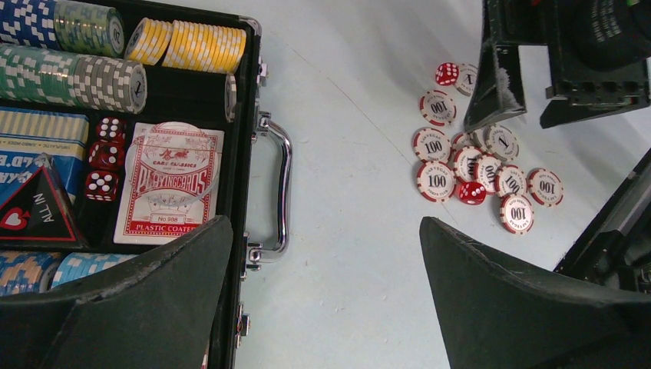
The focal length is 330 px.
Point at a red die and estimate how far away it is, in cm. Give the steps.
Location: (100, 180)
Opposite edges: (101, 171), (101, 201)
Apparent size = 201 - 171 = 30 px
Actual size ~ 2.1 cm
Depth = focal length * actual size / apparent size = 330 * 2.1 / 30 = 23.1 cm
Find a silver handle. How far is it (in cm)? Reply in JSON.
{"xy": [263, 254], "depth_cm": 25.1}
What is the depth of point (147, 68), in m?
0.26
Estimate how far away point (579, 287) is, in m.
0.07
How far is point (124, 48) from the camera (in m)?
0.27
